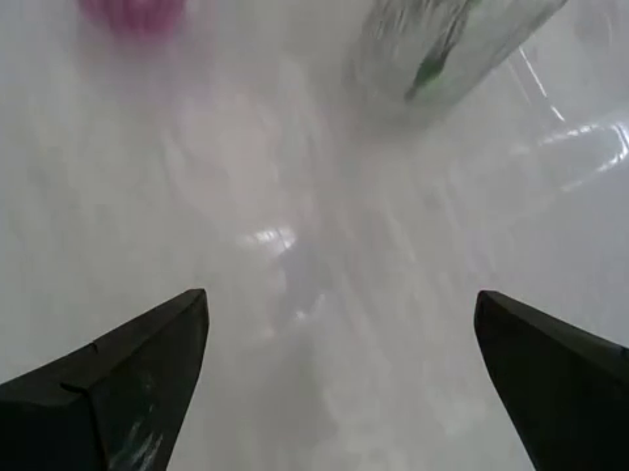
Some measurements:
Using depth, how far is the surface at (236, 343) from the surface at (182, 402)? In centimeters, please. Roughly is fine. 9 cm
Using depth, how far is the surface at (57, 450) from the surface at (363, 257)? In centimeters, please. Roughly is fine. 16 cm
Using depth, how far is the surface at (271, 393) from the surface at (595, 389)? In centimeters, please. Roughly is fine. 13 cm
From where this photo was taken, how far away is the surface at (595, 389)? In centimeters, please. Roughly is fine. 7 cm
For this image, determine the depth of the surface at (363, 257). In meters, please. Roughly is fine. 0.20 m
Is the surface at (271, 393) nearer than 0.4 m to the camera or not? yes
